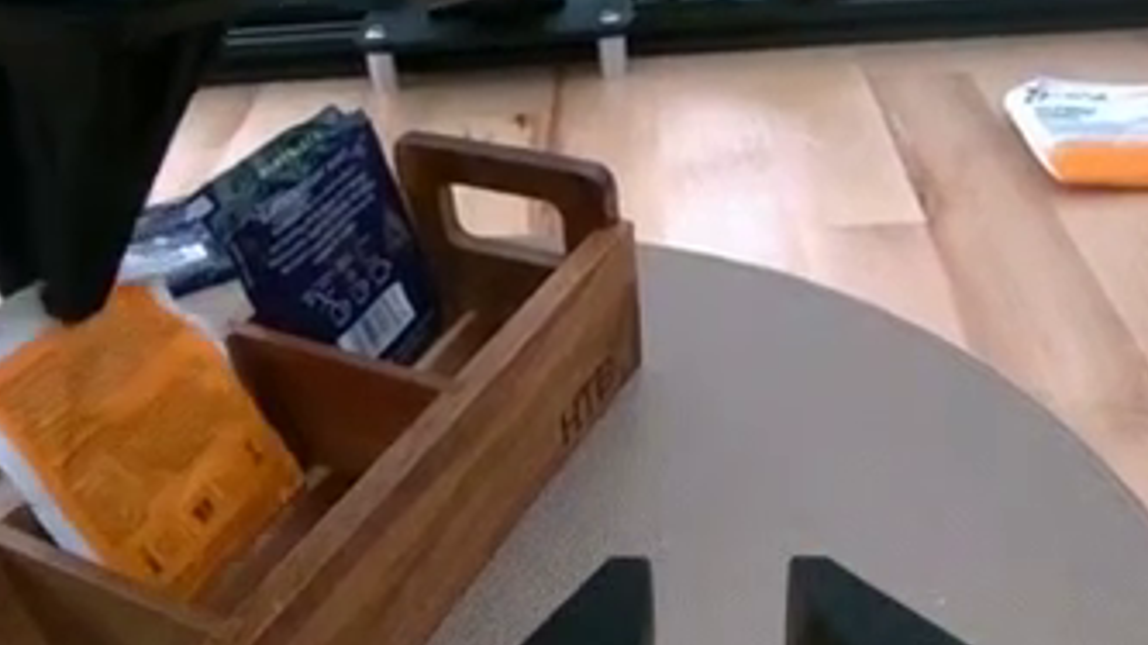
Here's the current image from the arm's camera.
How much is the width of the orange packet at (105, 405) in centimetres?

7.4 centimetres

